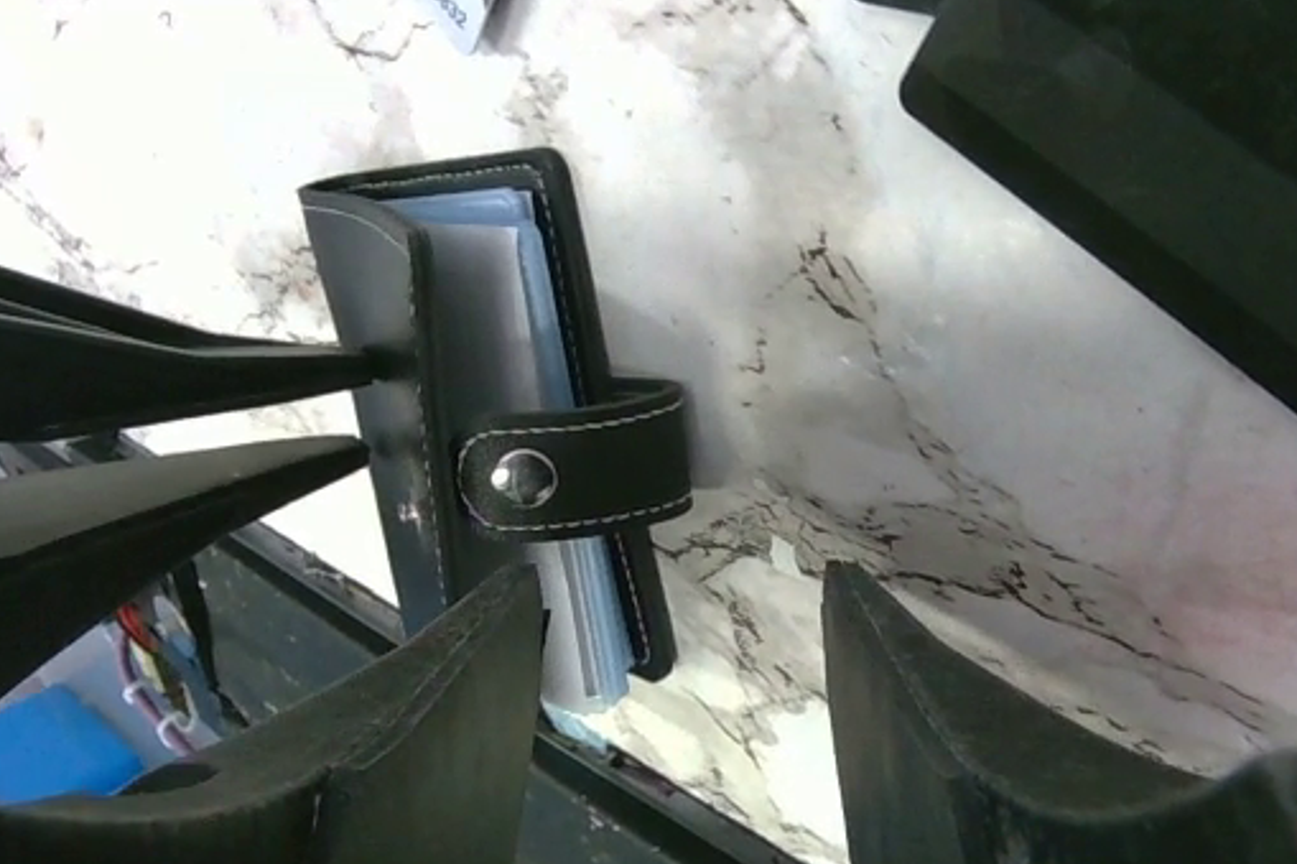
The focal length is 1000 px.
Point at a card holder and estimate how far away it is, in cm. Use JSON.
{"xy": [513, 449], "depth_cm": 15.3}
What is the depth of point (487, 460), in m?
0.15
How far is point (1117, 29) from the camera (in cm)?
10.1
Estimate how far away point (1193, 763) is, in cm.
13.4
